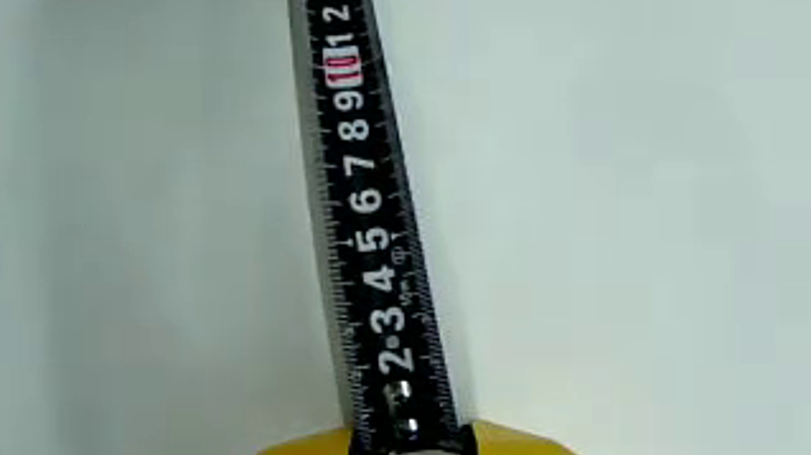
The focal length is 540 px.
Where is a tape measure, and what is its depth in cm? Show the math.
Pixel: (372, 263)
Edges: (315, 200), (407, 181)
Apparent size = sqrt((407 - 315)^2 + (200 - 181)^2) = 94 px
Physical size: about 2.3 cm
Distance = focal length * physical size / apparent size = 540 * 2.3 / 94 = 13.2 cm
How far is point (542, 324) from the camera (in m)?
0.137
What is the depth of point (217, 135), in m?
0.157
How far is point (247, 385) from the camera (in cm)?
13.2
